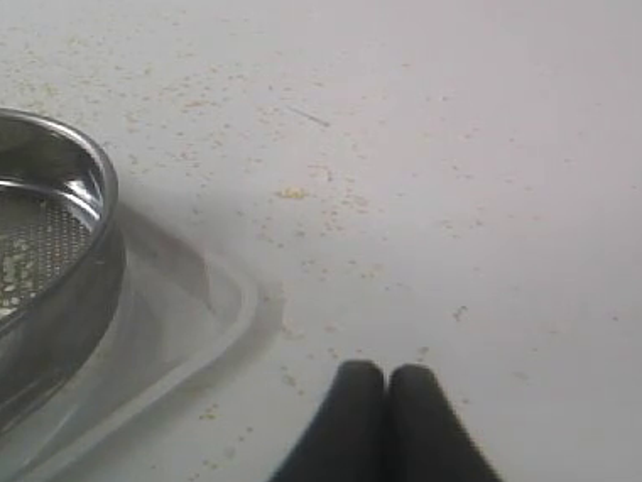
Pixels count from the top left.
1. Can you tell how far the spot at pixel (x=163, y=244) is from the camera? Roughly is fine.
39 centimeters.
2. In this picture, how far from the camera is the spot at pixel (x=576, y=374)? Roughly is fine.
31 centimeters.
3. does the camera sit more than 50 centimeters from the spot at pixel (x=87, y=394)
No.
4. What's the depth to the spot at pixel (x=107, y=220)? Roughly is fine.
33 centimeters.
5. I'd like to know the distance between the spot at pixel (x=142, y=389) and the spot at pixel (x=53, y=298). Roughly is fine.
5 centimeters.
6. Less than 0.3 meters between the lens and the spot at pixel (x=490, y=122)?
No.
